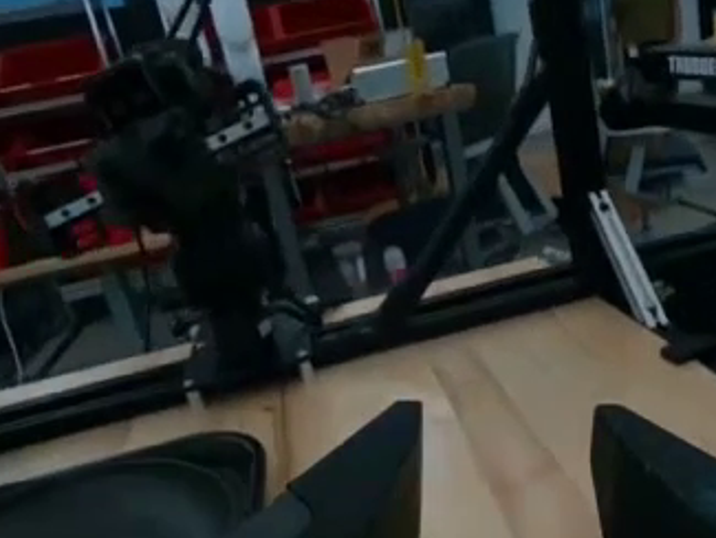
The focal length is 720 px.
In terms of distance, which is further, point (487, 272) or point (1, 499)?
point (487, 272)

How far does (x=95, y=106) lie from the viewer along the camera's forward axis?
534 millimetres

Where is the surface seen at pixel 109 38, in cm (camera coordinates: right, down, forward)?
(-127.6, -119.4, 401.0)

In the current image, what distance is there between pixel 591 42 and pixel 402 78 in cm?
157.3

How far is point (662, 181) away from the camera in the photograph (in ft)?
10.239

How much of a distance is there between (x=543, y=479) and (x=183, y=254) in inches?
14.52

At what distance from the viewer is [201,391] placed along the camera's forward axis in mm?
687

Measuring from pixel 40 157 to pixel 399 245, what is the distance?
2.119 m

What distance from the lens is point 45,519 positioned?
492 mm

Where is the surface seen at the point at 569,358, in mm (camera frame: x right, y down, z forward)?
(184, 77, 600)

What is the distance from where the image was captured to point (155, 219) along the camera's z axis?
1.850ft

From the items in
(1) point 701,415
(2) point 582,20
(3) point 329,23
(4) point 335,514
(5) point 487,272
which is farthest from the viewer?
(3) point 329,23

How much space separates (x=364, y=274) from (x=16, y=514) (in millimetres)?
1885

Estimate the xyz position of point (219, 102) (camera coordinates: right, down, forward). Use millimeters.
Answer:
(-96, -118, 536)

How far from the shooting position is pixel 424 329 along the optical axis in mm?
715

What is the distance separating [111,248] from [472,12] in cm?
338.9

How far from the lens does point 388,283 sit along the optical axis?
2358mm

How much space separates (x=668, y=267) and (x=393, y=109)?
1522mm

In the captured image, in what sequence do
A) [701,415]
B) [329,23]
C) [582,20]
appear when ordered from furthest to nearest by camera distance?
[329,23], [582,20], [701,415]

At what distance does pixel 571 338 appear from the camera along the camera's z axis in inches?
25.00

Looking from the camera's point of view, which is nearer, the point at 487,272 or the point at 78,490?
the point at 78,490

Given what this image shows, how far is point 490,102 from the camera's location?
2.349 meters

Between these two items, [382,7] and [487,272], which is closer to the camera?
[487,272]
